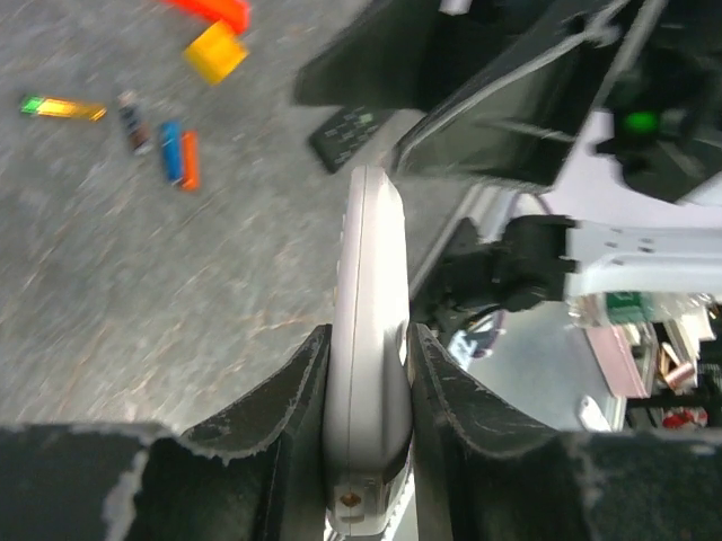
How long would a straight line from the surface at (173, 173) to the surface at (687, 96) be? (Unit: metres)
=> About 0.321m
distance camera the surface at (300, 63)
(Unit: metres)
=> About 0.464m
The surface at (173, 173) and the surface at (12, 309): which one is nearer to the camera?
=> The surface at (12, 309)
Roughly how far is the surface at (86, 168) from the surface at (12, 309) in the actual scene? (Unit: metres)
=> About 0.096m
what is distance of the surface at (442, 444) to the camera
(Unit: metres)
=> About 0.068m
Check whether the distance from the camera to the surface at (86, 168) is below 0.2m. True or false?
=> False
